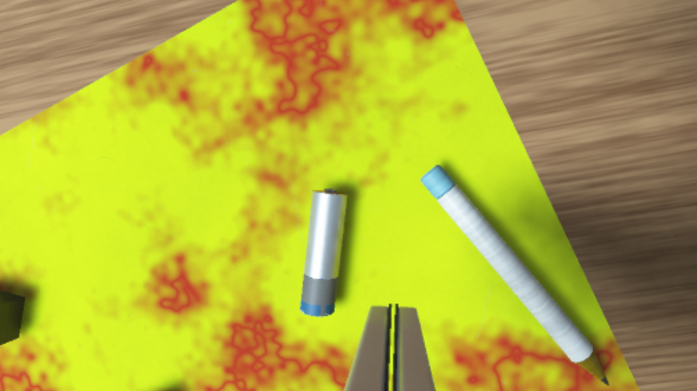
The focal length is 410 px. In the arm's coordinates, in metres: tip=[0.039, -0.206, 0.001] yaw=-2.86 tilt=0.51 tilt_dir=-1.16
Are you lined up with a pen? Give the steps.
Pen: pixel (513, 271)
Spot straight below the gripper: (408, 254)
Gap right in the image ≈ 0.041 m
Gap up in the image ≈ -0.002 m
Image right, in the arm's axes = (cos(yaw), sin(yaw)) = (cos(-2.86), sin(-2.86)) = (-0.961, -0.278)
Image up, in the arm's axes = (-sin(yaw), cos(yaw)) = (0.278, -0.961)
Move = gap right × image right + gap up × image up = 0.041 × (-0.961, -0.278) + (-0.002) × (0.278, -0.961) = (-0.040, -0.009) m
Goal = tip + move = (0.039, -0.206) + (-0.040, -0.009) = (-0.001, -0.215) m
Distance to move = √((-0.040)² + (-0.009)²) = 0.041 m
Lined up (within 0.02 m)? 0.041 ≥ 0.02, so no
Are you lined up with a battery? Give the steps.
Battery: pixel (324, 253)
Spot straight below the gripper: (408, 254)
Gap right in the image ≈ -0.033 m
Gap up in the image ≈ 0.001 m
Image right, in the arm's axes = (cos(yaw), sin(yaw)) = (cos(-2.86), sin(-2.86)) = (-0.961, -0.278)
Image up, in the arm's axes = (-sin(yaw), cos(yaw)) = (0.278, -0.961)
Move = gap right × image right + gap up × image up = -0.033 × (-0.961, -0.278) + 0.001 × (0.278, -0.961) = (0.032, 0.008) m
Goal = tip + move = (0.039, -0.206) + (0.032, 0.008) = (0.071, -0.198) m
Distance to move = √(0.032² + 0.008²) = 0.033 m
Lined up (within 0.02 m)? 0.033 ≥ 0.02, so no
